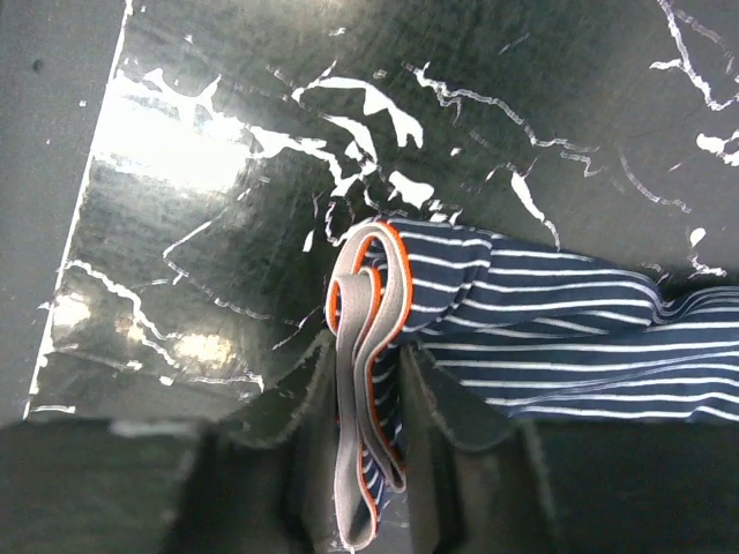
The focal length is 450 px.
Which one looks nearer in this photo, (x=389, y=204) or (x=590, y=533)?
(x=590, y=533)

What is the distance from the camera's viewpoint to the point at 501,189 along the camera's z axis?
0.146 metres

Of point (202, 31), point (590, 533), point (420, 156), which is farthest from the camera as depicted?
point (420, 156)

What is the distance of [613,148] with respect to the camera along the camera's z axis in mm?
148

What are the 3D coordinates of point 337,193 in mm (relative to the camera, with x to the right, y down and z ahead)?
(-11, -27, 137)

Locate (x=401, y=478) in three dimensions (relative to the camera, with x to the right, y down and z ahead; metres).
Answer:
(0.008, 0.058, 0.132)

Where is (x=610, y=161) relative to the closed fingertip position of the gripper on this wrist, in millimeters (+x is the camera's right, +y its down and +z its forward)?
(80, -60, 0)

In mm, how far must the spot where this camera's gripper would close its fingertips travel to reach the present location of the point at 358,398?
29

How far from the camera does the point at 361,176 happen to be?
0.448ft

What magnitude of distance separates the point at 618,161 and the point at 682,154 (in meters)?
0.025

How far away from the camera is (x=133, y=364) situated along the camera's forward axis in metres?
0.143

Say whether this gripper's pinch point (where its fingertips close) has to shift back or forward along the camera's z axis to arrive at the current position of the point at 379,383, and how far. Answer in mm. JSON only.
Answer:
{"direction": "back", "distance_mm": 22}

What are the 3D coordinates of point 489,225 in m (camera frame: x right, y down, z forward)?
(0.038, -0.019, 0.149)

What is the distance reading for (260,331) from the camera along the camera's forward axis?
14.7 cm

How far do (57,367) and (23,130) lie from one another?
0.070 meters

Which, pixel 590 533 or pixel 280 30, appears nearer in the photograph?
pixel 590 533

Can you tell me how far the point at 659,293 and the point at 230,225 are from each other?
15.2 cm

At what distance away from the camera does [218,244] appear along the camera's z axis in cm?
13.5

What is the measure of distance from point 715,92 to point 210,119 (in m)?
0.161

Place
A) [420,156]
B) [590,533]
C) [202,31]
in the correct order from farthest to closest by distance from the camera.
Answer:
[420,156]
[202,31]
[590,533]

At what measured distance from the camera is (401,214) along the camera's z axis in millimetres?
142

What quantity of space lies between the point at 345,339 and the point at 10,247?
0.323ft

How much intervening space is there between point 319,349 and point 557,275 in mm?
85

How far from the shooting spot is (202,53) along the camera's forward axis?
11.9 cm

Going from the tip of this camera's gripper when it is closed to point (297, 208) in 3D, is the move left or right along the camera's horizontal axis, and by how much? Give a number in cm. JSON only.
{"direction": "left", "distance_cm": 2.1}

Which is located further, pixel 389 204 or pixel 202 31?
pixel 389 204

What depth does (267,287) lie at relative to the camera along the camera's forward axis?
143 millimetres
